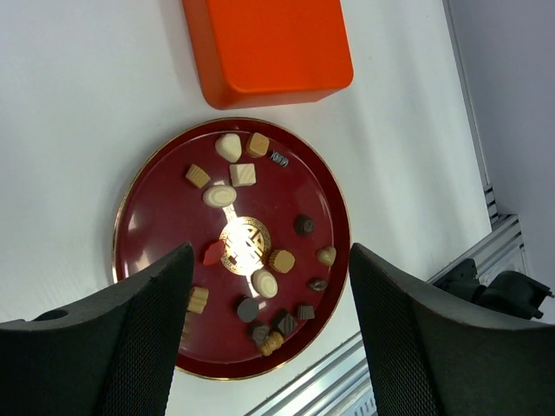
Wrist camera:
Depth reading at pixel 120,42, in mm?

351

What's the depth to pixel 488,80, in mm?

722

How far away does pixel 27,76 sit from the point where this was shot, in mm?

310

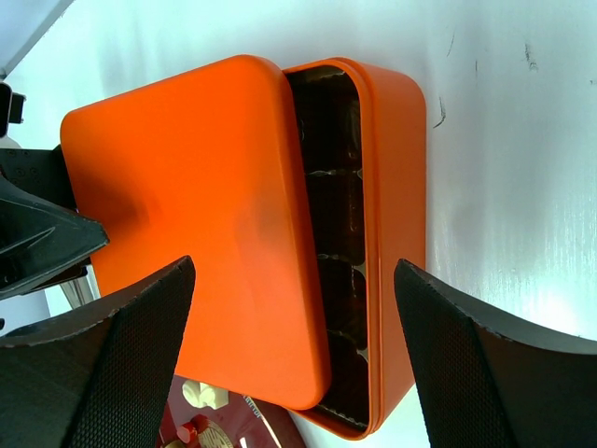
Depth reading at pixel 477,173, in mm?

176

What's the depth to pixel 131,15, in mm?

340

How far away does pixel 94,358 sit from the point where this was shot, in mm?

78

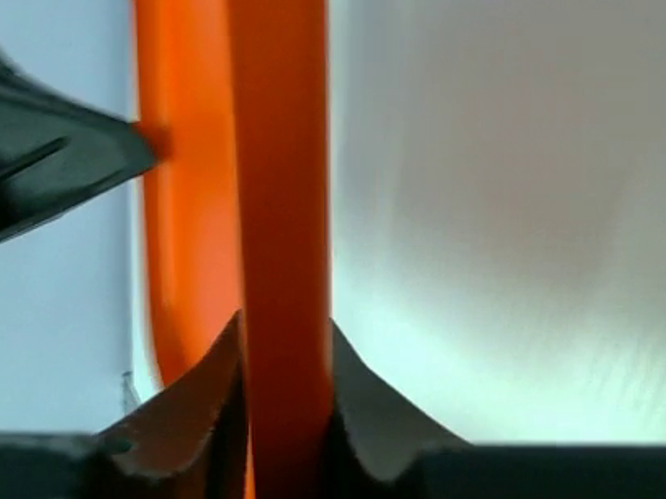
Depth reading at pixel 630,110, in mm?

169

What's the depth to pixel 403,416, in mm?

87

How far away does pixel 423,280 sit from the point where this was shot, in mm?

249

